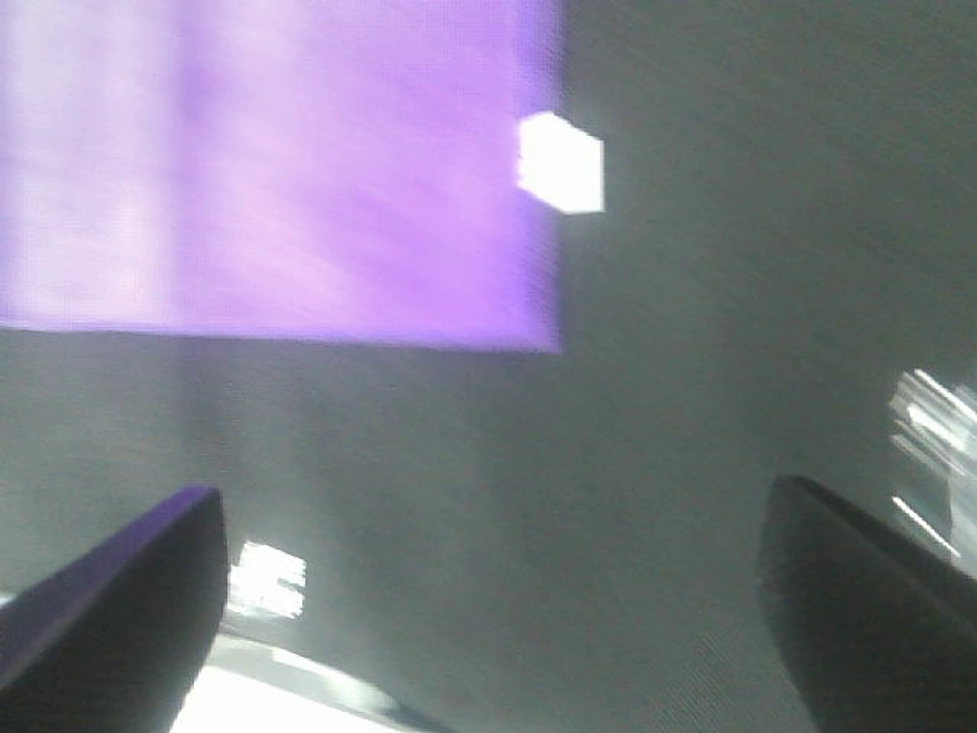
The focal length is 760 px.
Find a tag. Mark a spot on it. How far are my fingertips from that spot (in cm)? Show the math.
Where the fingertips would meet: pixel (490, 538), depth ≈ 12.0 cm
Tag: pixel (561, 162), depth ≈ 27.9 cm
Forward = object depth − fingertip depth = 27.9 − 12.0 = 15.9 cm
Right of the fingertips ≈ 2.6 cm
Down from the fingertips ≈ -9.6 cm
Total distance = √(forward² + right² + down²) = √(15.9² + 2.6² + (-9.6)²) = 18.8 cm
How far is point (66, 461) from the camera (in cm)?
39.9
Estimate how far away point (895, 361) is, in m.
0.237
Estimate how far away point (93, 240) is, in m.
0.380
